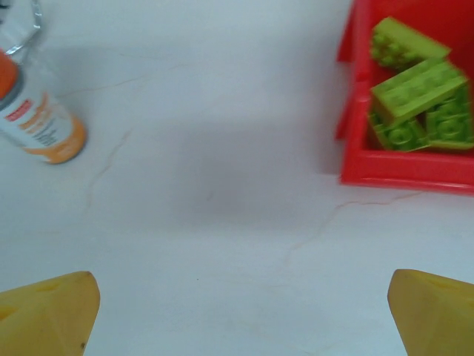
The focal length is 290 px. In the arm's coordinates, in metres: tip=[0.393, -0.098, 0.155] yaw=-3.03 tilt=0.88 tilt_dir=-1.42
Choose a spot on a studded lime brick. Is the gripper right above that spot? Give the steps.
Studded lime brick: pixel (401, 47)
Where the gripper would land: (253, 299)
Gap right in the picture ≈ 0.141 m
Gap up in the picture ≈ 0.204 m
Picture right, in the arm's axes = (cos(yaw), sin(yaw)) = (cos(-3.03), sin(-3.03)) = (-0.994, -0.111)
Picture up, in the arm's axes = (-sin(yaw), cos(yaw)) = (0.111, -0.994)
Move = gap right * picture right + gap up * picture up = 0.141 * (-0.994, -0.111) + 0.204 * (0.111, -0.994) = (-0.118, -0.218) m
New position = tip + move = (0.393, -0.098) + (-0.118, -0.218) = (0.275, -0.316) m
Distance to move = sqrt((-0.118)^2 + (-0.218)^2) = 0.248 m
Lined up (within 0.02 m)? 0.248 >= 0.02, so no
